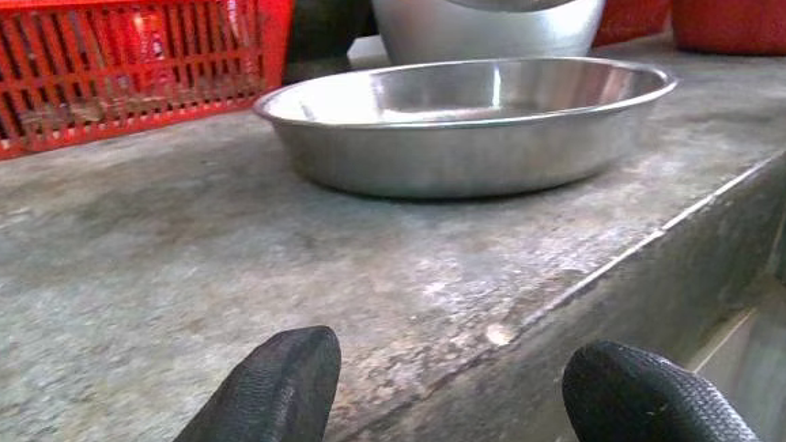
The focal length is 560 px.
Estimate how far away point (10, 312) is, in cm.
15.9
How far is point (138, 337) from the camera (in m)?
0.141
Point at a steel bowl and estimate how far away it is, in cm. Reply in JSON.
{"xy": [518, 125], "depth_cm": 18.9}
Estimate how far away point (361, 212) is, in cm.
21.1
